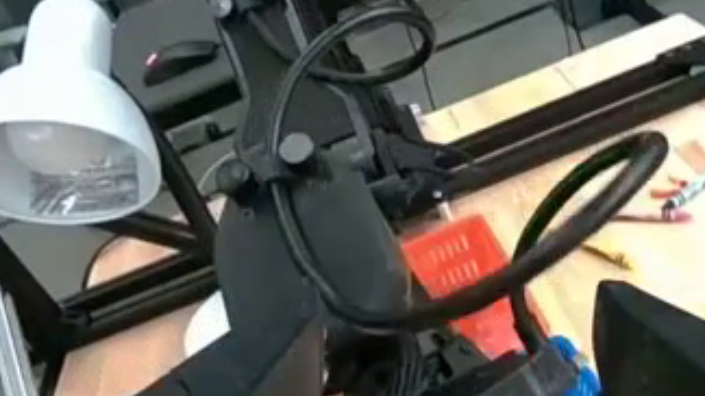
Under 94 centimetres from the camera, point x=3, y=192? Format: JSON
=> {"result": true}
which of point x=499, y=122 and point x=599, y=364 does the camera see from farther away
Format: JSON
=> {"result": "point x=499, y=122"}
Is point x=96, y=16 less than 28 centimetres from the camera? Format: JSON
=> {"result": false}
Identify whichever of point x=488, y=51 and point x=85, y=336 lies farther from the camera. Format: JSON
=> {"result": "point x=488, y=51"}
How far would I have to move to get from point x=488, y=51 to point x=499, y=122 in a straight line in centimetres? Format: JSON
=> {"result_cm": 216.6}
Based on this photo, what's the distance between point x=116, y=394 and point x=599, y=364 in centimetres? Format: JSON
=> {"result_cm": 62.9}
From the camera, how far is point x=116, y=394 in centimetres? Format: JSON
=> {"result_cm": 65.7}
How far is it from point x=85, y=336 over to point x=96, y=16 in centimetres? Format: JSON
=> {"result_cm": 36.2}
